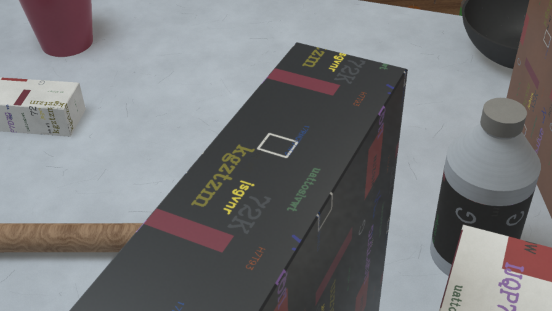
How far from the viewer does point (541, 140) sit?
25.68 inches

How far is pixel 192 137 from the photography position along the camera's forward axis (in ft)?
2.399

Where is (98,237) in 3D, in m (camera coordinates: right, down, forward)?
(-0.148, 0.069, 0.600)

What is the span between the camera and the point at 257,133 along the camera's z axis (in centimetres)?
29.7

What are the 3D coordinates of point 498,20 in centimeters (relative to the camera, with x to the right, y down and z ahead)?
(26.7, -16.2, 86.1)

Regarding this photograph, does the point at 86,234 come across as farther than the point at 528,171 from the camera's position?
Yes

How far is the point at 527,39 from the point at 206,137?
1.068 ft

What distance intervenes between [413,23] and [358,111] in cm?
61.7

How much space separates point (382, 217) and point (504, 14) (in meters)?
0.570

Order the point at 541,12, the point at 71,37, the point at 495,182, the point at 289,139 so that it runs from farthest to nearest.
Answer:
1. the point at 71,37
2. the point at 541,12
3. the point at 495,182
4. the point at 289,139

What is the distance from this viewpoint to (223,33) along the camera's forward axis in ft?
2.890

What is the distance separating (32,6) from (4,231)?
0.301 metres

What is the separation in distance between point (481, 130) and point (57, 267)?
0.362 m

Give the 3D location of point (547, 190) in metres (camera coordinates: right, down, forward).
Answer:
(0.243, 0.032, 0.643)

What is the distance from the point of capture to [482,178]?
51.6 centimetres

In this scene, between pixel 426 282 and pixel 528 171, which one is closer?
pixel 528 171

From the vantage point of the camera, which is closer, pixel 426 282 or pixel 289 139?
pixel 289 139

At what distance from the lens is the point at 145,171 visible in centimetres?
69.4

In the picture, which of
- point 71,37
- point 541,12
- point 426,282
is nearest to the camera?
point 426,282

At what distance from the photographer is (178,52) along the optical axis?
2.791 feet

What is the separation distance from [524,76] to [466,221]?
21.6 cm

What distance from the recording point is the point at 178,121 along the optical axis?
0.751m

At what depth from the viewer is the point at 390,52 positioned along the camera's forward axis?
0.842 metres
